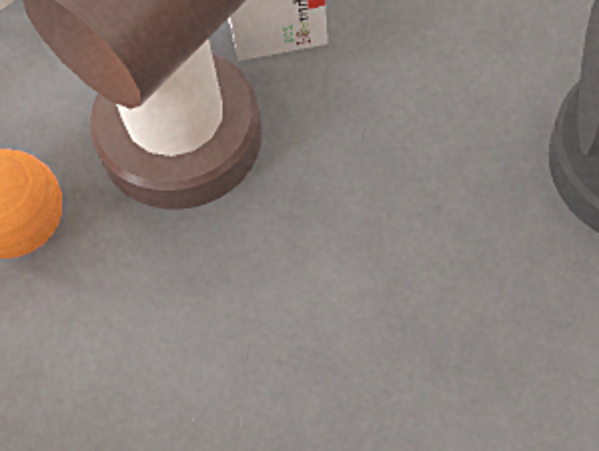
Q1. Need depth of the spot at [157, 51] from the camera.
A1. It's 57.1 cm away.

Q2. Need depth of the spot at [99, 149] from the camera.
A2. It's 70.3 cm away.

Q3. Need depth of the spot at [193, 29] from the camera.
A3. It's 58.4 cm away.

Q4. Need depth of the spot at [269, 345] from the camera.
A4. It's 67.5 cm away.

